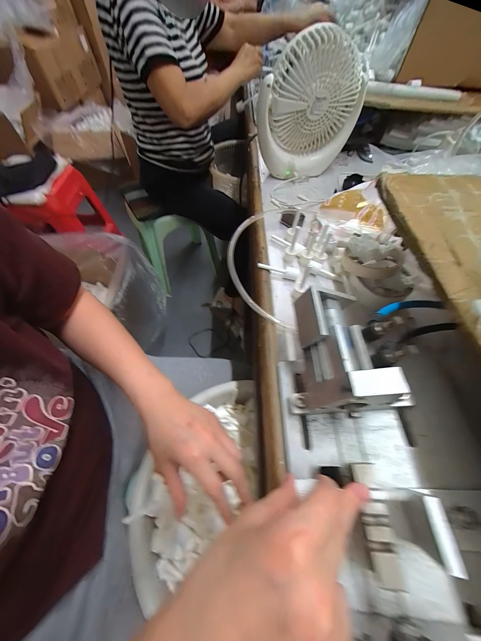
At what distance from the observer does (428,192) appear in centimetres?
27.1

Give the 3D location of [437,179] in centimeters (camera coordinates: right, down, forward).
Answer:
(23.9, -17.1, 28.1)

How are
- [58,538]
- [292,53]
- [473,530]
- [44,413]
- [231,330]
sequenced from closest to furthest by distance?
1. [473,530]
2. [44,413]
3. [58,538]
4. [292,53]
5. [231,330]

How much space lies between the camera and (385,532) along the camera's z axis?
16.2cm

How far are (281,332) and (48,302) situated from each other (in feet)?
0.90

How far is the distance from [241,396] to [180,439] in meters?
0.23

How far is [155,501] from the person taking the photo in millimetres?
341

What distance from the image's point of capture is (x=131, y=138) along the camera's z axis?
120.6 centimetres

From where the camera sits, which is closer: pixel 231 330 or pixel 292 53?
pixel 292 53

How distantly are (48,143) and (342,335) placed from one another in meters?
2.17

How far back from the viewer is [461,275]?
0.20m

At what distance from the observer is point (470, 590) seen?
6.28 inches

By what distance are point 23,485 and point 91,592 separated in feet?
0.68

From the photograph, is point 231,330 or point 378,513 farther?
point 231,330

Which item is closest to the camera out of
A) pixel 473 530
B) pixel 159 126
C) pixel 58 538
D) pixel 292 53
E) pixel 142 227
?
pixel 473 530

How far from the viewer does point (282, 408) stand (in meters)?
0.26

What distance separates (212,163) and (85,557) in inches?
38.63

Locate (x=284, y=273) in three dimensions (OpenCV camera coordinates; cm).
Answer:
(7.0, -7.6, 37.0)

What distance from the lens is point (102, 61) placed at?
1842 millimetres

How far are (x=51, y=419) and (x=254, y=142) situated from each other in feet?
2.31

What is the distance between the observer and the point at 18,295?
206 mm

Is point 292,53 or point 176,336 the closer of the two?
point 292,53

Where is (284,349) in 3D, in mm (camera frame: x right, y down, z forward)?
(59, 38, 307)
